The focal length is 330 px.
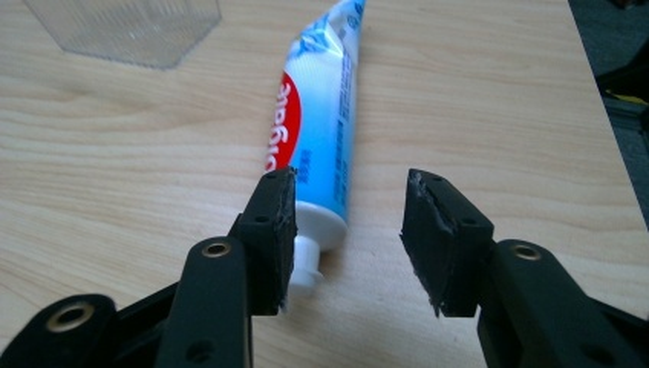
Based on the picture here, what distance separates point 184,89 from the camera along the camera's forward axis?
8.63 inches

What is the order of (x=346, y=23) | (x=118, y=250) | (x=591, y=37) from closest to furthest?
(x=118, y=250) → (x=346, y=23) → (x=591, y=37)

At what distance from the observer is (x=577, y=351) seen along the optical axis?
46 millimetres

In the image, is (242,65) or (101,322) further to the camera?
(242,65)

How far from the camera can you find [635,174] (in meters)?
1.127

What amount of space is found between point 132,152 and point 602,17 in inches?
85.68

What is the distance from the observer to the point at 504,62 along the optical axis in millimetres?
231

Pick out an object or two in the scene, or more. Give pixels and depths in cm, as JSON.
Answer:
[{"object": "tube", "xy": [317, 129], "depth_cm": 14.8}]

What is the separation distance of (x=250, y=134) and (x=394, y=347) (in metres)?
0.133

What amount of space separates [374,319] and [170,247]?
0.317ft

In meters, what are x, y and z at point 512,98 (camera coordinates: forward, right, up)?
(0.208, 0.118, 0.053)

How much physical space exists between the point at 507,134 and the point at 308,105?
11.8cm

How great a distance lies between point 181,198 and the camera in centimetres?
16.9

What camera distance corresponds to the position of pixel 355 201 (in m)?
0.166

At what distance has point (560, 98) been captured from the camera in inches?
8.16

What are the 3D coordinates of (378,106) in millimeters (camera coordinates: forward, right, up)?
(206, 34, 48)

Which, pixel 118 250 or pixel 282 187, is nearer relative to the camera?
pixel 282 187

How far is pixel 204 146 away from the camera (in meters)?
0.190
